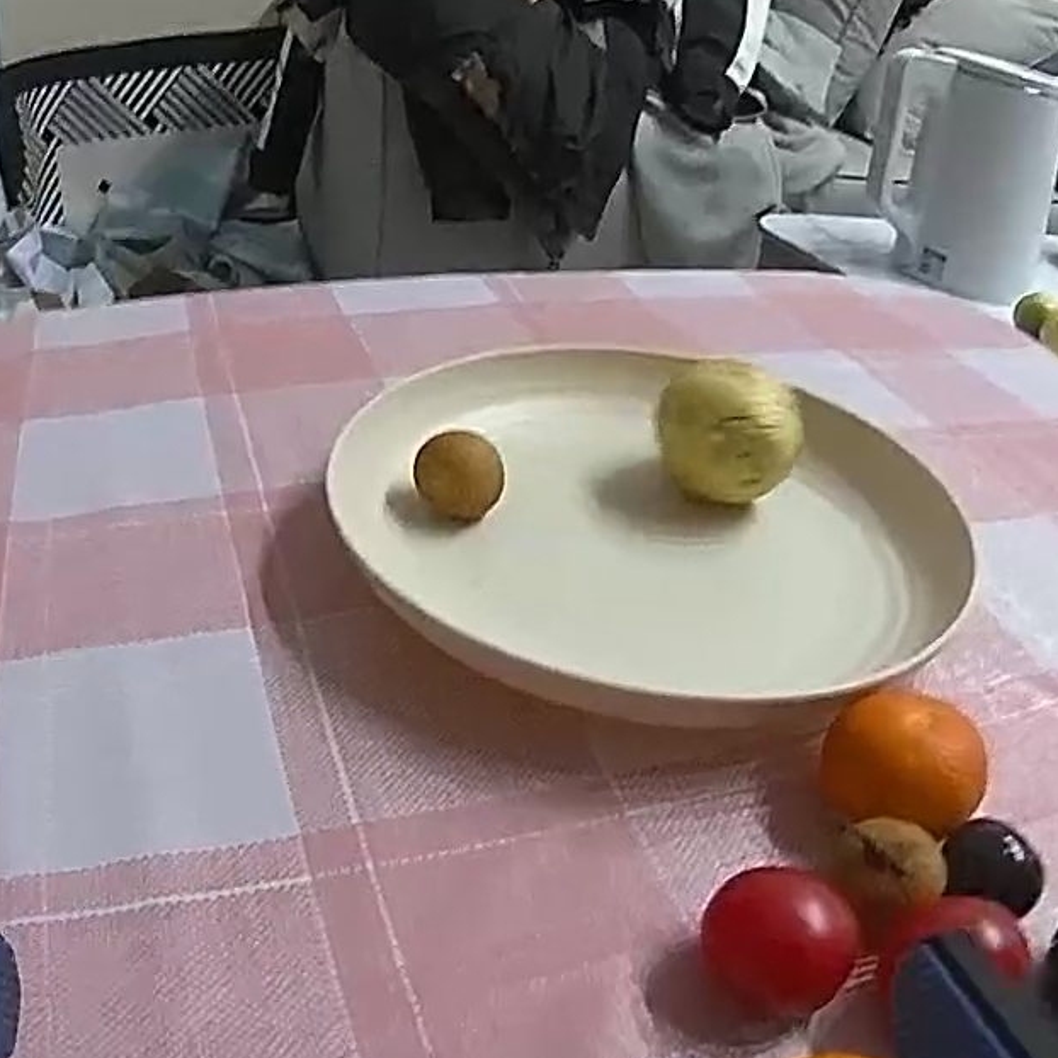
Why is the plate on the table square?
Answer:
It isn't square; it's round.
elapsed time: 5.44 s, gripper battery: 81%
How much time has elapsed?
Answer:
5.44 s
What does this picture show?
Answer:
A shallow plate holding a small brown ball-shaped fruit and a larger yellow-green one sits on a pink and white checked tablecloth, with more fruit in the lower right corner and clothes on a chair behind.
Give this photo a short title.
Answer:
Fruit on a checked tablecloth
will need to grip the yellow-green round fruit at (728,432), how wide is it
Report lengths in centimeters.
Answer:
5.8
